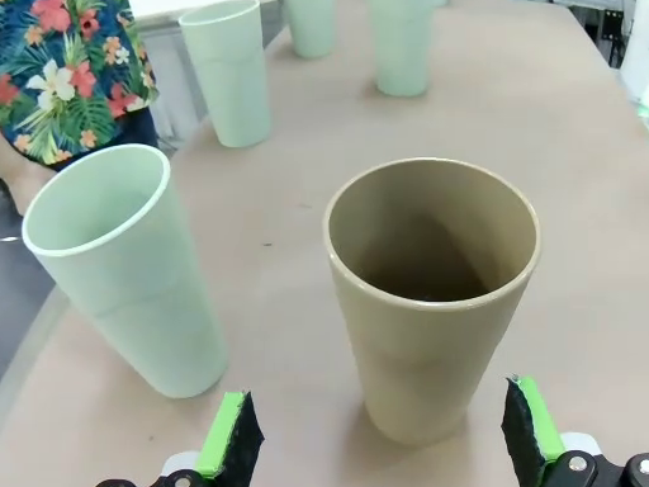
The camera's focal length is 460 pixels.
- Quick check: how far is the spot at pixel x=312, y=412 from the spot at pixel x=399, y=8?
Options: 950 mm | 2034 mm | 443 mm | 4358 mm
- 443 mm
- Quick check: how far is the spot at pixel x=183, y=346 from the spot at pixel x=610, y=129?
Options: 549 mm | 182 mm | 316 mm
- 549 mm
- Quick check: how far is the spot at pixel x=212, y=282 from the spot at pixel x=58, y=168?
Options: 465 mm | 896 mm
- 465 mm
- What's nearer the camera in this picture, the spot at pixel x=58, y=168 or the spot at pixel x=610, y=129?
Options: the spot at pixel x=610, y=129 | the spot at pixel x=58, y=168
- the spot at pixel x=610, y=129
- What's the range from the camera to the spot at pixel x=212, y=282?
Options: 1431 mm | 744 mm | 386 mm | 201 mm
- 386 mm
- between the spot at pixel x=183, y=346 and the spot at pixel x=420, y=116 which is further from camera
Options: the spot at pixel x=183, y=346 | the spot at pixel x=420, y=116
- the spot at pixel x=420, y=116
